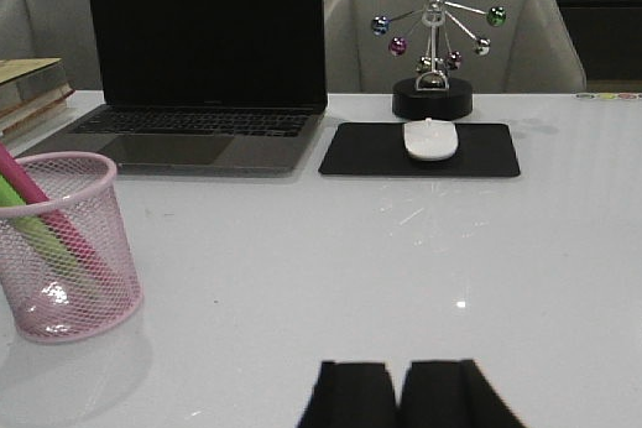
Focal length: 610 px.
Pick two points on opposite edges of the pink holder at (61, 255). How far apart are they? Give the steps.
True span ≈ 12.9 cm
Edge pixels: (69, 152), (69, 342)
Span in pixels = 342 − 152 = 190 px
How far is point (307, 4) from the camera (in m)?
0.757
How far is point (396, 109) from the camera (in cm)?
79.9
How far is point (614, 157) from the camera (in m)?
0.660
